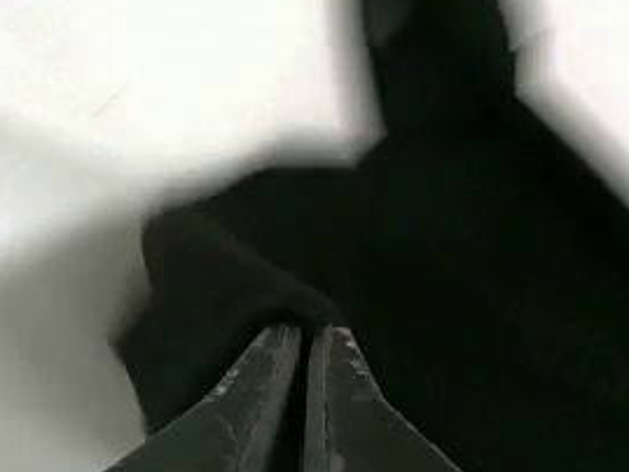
Question: Point (206, 29) vs point (499, 47): is the first one nearer the camera? (Y/N)
Answer: Y

Question: Give me the depth of point (298, 253).
Answer: Point (298, 253) is at a depth of 0.380 metres.

Question: What's the range from the camera to point (197, 127)?
Answer: The range from the camera to point (197, 127) is 0.369 metres.

Question: Compared with point (12, 466), is point (174, 134) closer to the camera? (Y/N)
Answer: N

Question: camera to point (181, 5) distance pls
Answer: From the lens, point (181, 5) is about 0.374 metres away.

Question: Measure how far point (298, 253) and point (12, 466) are from each other.
Answer: Point (12, 466) lies at a distance from point (298, 253) of about 0.140 metres.

